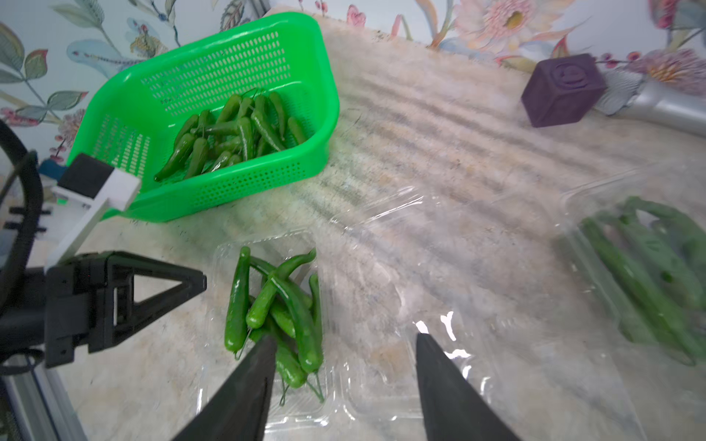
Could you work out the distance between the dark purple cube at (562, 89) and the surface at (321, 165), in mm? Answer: approx. 313 millimetres
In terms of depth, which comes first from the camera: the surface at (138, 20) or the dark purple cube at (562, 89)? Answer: the dark purple cube at (562, 89)
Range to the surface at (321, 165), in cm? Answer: approx. 35.6 centimetres
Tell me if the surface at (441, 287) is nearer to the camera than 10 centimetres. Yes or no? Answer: no
